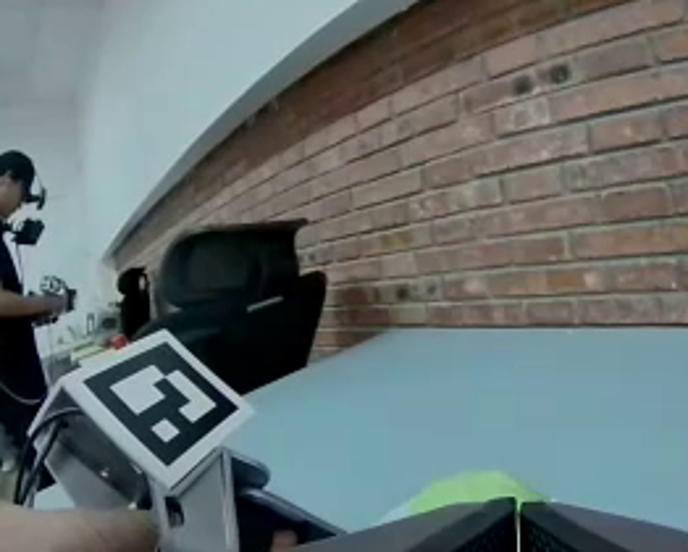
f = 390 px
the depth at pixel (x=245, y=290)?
84.1 centimeters or so.
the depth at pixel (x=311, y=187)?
113.7 centimeters or so.
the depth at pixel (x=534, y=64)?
57.1 centimeters or so.
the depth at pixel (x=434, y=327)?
86.3 centimeters or so.
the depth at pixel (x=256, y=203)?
140.9 centimeters or so.
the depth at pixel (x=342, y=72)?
95.1 centimeters or so.
